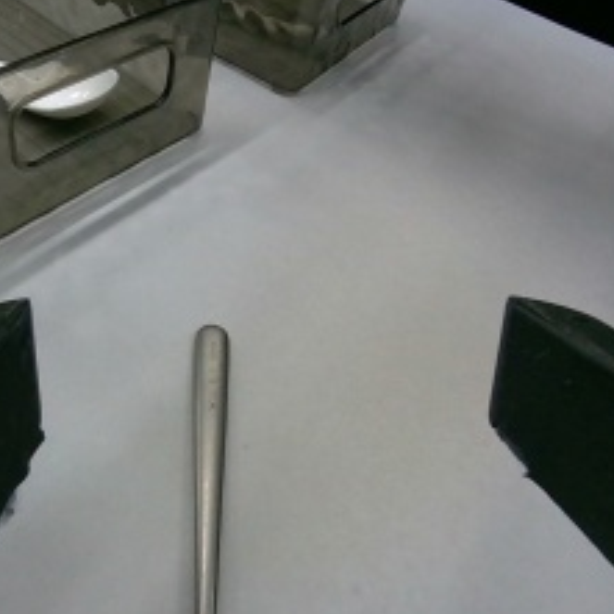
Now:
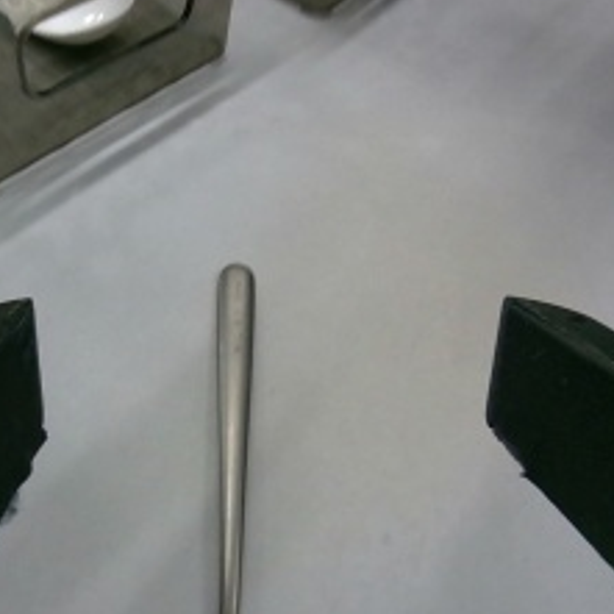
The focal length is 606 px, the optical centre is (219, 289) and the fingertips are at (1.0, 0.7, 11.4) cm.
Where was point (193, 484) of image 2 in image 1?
[168, 538]
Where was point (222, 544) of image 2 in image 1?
[197, 598]
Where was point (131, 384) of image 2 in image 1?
[110, 439]
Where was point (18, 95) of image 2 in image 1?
[7, 166]
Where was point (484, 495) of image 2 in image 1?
[449, 549]
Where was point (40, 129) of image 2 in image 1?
[27, 196]
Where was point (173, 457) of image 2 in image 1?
[150, 510]
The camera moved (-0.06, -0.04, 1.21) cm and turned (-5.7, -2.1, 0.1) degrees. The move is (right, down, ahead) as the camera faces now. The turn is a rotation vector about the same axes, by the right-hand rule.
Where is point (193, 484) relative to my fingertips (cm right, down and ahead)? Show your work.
Match in image 1: (168, 538)
Lens distortion: small
Without the rotation = (168, 538) rotated by (5.7, 2.1, -0.1) degrees = (192, 470)
Shift in y = 470 − 484 = -14 px
Pixels from centre = 470 − 289 = 181 px
Depth = (focal length × move down − pixels from centre × move ahead) / shift = (606 × (-0.04) − 181 × 1.21) / (-14) = (-24.24 − 219.01) / (-14) = -243.25 / (-14) = 17.4 cm
Right of the camera = (x − centre x) × depth / focal length = (193 − 219) × 17.4 / 606 = -0.7 cm
Down from the camera = (y − centre y) × depth / focal length = (484 − 289) × 17.4 / 606 = 5.6 cm
From the fingertips = (right, down, depth) − fingertips = (-0.7, 5.6, 17.4) − (1.0, 0.7, 11.4) = (-1.7, 4.9, 6.0) cm
Is that point where the fingertips would close? no
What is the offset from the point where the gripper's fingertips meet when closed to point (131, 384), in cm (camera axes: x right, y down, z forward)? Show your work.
Match in image 1: (110, 439)
Lens distortion: small
Without the rotation = (110, 439) rotated by (5.7, 2.1, -0.1) degrees = (135, 376)
Shift in y = 376 − 384 = -8 px, too small to triangulate
Estimated depth ≈ 19.8 cm
Right of the camera = (x − centre x) × depth / focal length = (131 − 219) × 19.8 / 606 = -2.9 cm
Down from the camera = (y − centre y) × depth / focal length = (384 − 289) × 19.8 / 606 = 3.1 cm
From the fingertips = (right, down, depth) − fingertips = (-2.9, 3.1, 19.8) − (1.0, 0.7, 11.4) = (-3.9, 2.4, 8.4) cm
Is that point where the fingertips would close? no
